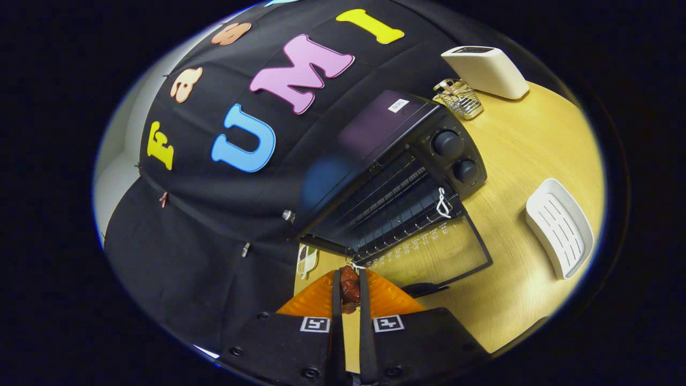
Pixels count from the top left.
dist pixel (322,177) to the black toaster oven at (386,161)? A rough figure will do.
I'd say 14 centimeters.
Which is at a greater distance from the camera, pixel (382,288) or pixel (441,139)?
It's pixel (441,139).
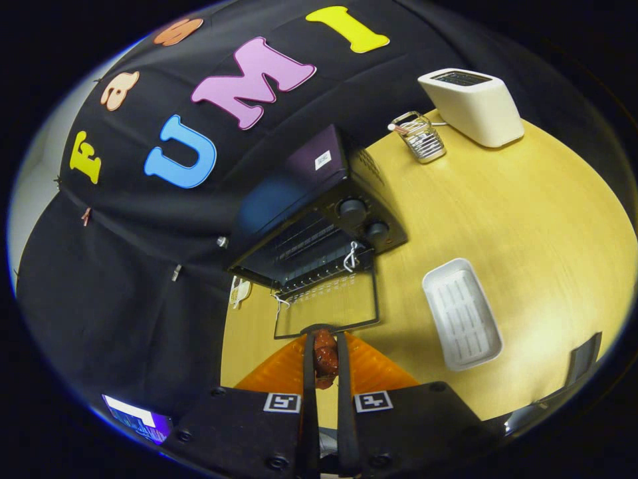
dist pixel (314,106) to the white tray at (462,313)? A rough figure will do.
I'd say 72 centimeters.
Which is at a greater distance from the camera, pixel (444,300) or pixel (175,209)?
It's pixel (175,209).
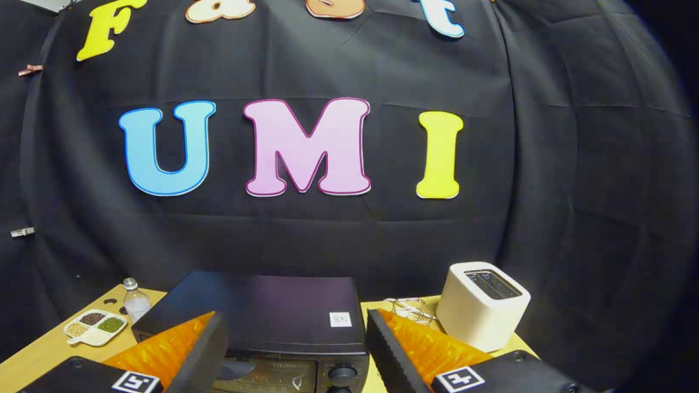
dist pixel (131,181) to pixel (60,175)? A rough figure will do.
I'd say 32 centimeters.
Which is at a greater distance from the camera, pixel (155,204) or pixel (442,216)?
It's pixel (442,216).
